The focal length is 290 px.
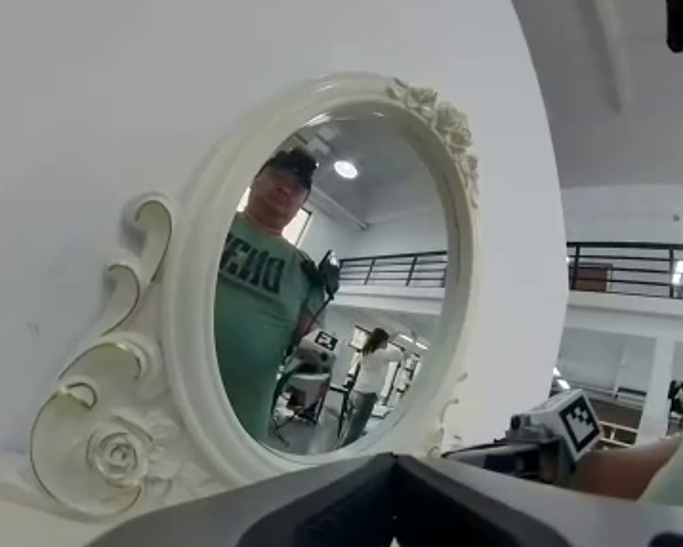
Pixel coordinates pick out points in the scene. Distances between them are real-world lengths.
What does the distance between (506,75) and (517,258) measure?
2.102 feet

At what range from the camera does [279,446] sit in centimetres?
34.5

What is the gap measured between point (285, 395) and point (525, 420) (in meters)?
0.304

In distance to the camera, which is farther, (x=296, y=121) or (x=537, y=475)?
(x=296, y=121)

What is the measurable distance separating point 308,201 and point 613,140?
5573 mm

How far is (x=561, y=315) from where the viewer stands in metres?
1.467

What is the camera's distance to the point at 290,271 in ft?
1.224

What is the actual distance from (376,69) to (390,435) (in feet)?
2.036

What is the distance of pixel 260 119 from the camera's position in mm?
308

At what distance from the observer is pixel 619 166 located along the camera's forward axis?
332.7 centimetres

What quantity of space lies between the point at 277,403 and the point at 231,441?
87 mm

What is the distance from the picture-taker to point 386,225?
486 mm

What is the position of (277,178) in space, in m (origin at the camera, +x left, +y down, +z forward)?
(0.077, -0.114, 0.345)

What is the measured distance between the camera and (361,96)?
385 mm

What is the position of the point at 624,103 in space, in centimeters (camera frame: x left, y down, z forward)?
(-413.6, -283.6, 290.4)

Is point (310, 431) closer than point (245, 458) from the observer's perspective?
No

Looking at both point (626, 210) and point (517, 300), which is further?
point (626, 210)

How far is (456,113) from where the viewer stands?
1.615 ft

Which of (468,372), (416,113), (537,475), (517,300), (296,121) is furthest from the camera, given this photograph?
(517,300)

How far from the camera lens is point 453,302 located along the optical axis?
1.876 feet

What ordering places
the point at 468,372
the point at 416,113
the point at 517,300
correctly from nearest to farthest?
the point at 416,113 → the point at 468,372 → the point at 517,300

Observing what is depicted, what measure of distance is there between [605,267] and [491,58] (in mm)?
3694

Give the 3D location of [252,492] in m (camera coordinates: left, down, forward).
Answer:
(0.028, 0.062, 0.069)
